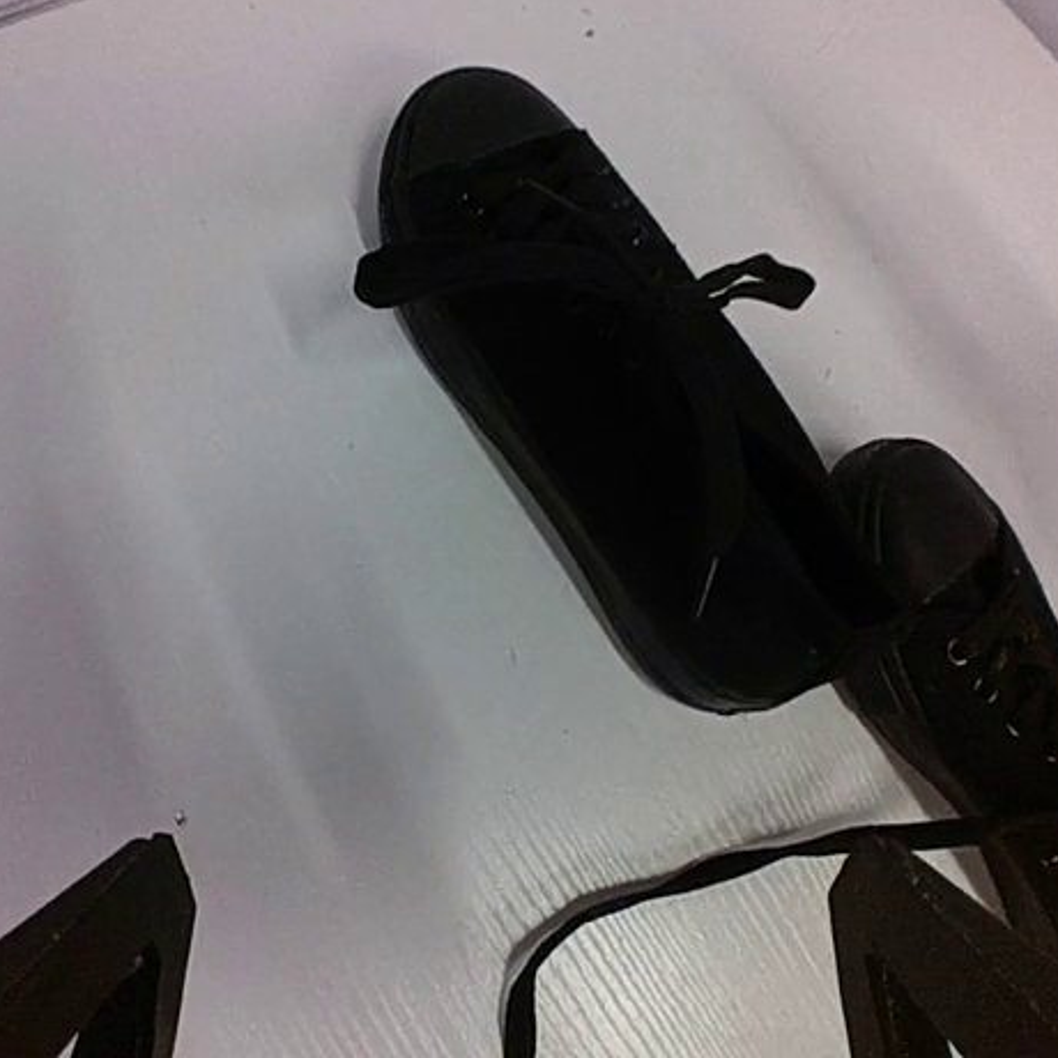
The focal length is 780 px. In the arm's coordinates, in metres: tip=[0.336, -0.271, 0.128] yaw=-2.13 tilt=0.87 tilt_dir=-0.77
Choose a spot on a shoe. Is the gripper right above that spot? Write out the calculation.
Shoe: at (557, 316)
Going straight down, the gripper lands at: (417, 843)
Offset right in the picture ≈ 0.030 m
Offset up in the picture ≈ 0.148 m
Picture right, in the arm's axes = (cos(yaw), sin(yaw)) = (cos(-2.13), sin(-2.13)) = (-0.531, -0.848)
Picture up, in the arm's axes = (-sin(yaw), cos(yaw)) = (0.848, -0.531)
Move = offset right × picture right + offset up × picture up = 0.030 × (-0.531, -0.848) + 0.148 × (0.848, -0.531) = (0.110, -0.104) m
Target = tip + move = (0.336, -0.271) + (0.110, -0.104) = (0.446, -0.375) m
Distance to move = √(0.110² + (-0.104)²) = 0.151 m
Lined up (within 0.02 m)? 0.151 ≥ 0.02, so no
